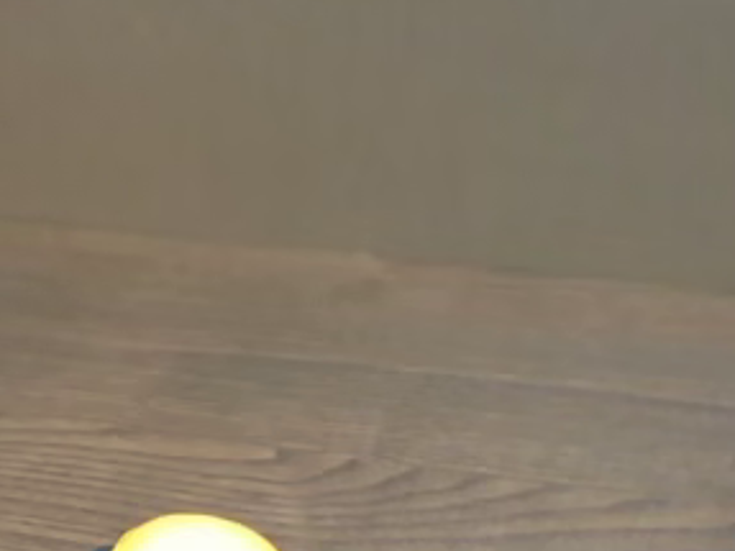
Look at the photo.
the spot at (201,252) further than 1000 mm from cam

no

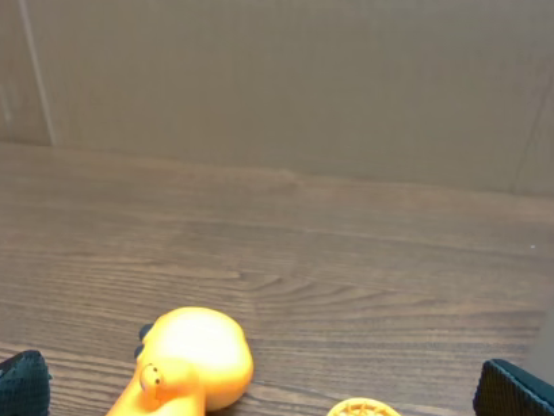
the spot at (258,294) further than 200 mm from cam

yes

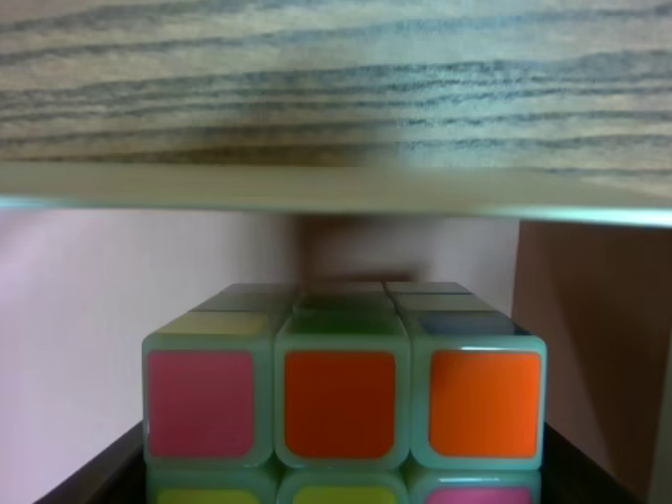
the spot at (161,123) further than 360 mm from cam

no

